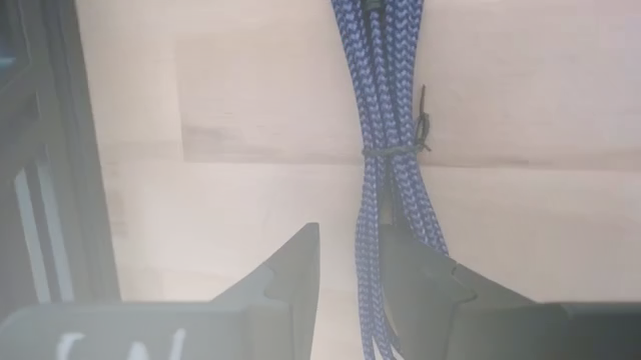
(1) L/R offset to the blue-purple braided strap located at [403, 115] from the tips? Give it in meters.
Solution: right 0.013 meters
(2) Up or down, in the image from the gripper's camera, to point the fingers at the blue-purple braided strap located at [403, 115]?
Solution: up
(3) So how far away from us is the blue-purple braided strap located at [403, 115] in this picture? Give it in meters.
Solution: 0.093 meters
